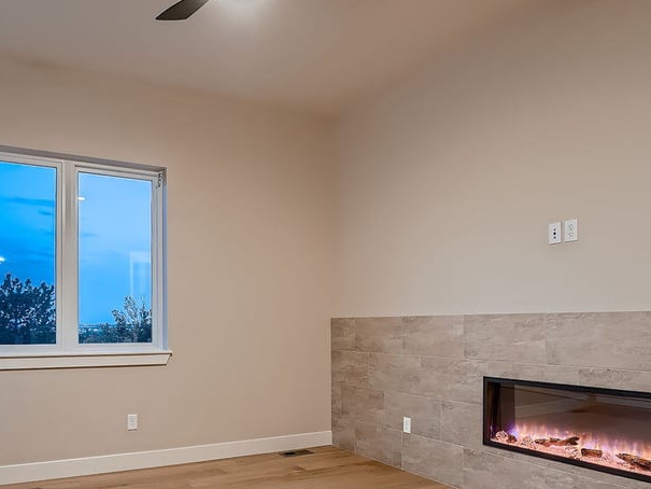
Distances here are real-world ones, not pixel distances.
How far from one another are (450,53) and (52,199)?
113 inches

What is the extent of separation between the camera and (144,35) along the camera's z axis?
3.53 m

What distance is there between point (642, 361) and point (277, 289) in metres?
2.66

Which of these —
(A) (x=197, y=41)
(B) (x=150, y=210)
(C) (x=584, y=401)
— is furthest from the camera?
(B) (x=150, y=210)

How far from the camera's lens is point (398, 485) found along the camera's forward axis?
3633mm

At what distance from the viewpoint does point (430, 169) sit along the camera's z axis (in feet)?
13.3

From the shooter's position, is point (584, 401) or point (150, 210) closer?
point (584, 401)

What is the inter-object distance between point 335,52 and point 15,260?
2560mm

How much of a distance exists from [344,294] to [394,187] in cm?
99

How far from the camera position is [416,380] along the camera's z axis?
397 centimetres

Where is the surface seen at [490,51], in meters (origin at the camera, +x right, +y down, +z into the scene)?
(0.96, -1.14, 3.74)

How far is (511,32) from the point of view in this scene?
3619mm

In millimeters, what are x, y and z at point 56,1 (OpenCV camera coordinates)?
(-1480, -1310, 3132)

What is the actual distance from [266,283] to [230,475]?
1550 mm

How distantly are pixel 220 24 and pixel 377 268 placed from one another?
6.75ft

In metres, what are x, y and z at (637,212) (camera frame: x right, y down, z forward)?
(1.44, -0.13, 2.89)

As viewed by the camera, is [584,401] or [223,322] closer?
[584,401]

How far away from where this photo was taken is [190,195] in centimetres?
432

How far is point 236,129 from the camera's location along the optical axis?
462cm

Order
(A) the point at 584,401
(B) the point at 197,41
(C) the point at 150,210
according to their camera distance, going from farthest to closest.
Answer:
(C) the point at 150,210, (B) the point at 197,41, (A) the point at 584,401

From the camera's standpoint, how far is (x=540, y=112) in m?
3.39

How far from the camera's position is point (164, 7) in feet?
10.8

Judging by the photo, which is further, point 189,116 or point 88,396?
point 189,116
